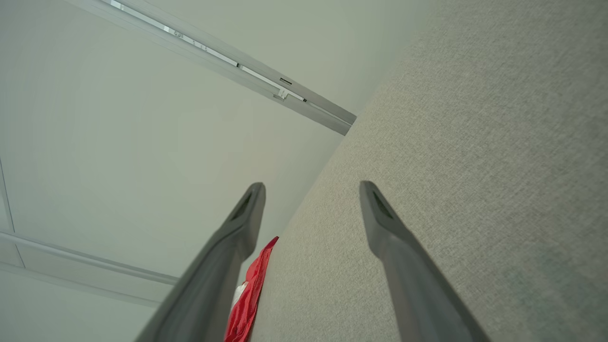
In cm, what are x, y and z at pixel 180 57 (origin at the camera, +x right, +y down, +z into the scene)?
(-32.7, -29.7, 61.1)

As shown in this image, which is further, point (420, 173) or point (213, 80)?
point (213, 80)

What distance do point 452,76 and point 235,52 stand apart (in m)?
0.551

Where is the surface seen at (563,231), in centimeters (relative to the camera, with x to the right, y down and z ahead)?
(13.9, 3.3, 12.0)

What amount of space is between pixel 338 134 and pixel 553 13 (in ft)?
1.942

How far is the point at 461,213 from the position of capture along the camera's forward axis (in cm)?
17.3

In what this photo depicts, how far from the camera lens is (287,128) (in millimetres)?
730

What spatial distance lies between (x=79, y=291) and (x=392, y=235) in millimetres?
1418

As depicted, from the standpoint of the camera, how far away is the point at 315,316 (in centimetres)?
28.5

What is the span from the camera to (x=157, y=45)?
0.591m

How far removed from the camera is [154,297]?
3.296 feet

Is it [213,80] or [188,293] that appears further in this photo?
[213,80]

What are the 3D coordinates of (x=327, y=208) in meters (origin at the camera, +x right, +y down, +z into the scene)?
(0.036, 0.059, 0.366)

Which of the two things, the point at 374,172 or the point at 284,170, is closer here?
the point at 374,172

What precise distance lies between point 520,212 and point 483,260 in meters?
0.037

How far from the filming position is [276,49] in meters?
0.619

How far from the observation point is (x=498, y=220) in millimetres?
150

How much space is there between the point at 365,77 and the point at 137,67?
622 mm

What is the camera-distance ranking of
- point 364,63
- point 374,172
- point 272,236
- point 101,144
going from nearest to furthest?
point 374,172
point 364,63
point 101,144
point 272,236

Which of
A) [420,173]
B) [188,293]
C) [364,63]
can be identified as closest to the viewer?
[188,293]

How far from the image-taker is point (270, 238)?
3.186ft

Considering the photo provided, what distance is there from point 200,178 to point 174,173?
0.275 feet

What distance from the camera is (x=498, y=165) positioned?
162mm
